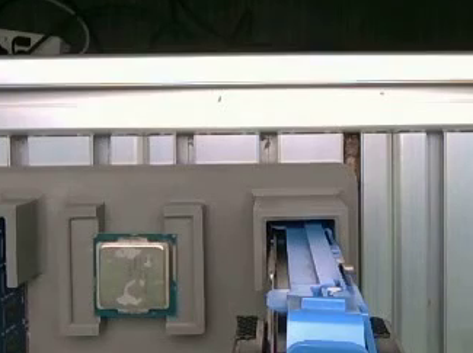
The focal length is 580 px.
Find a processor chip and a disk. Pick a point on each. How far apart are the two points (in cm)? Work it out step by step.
Processor chip: pixel (134, 275), depth ≈ 25.3 cm
Disk: pixel (322, 339), depth ≈ 12.6 cm
Gap across the image ≈ 7.7 cm
Depth gap = 25.3 − 12.6 = 12.7 cm
Distance = √(gap across the image² + depth gap²) = √(7.7² + 12.7²) = 14.9 cm
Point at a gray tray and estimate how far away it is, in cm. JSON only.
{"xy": [221, 185], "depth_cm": 26.6}
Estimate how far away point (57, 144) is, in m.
0.272
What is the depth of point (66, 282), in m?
0.256
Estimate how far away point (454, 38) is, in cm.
109.9
